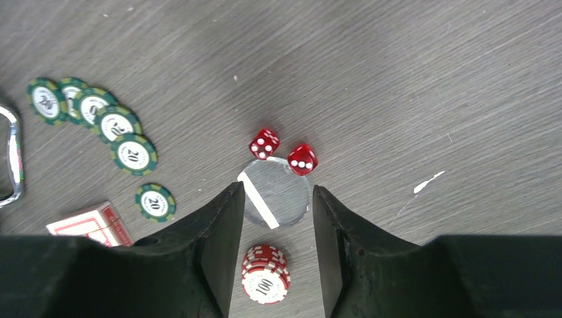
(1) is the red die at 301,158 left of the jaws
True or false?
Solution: false
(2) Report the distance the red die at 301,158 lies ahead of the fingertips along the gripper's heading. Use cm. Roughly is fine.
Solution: 5
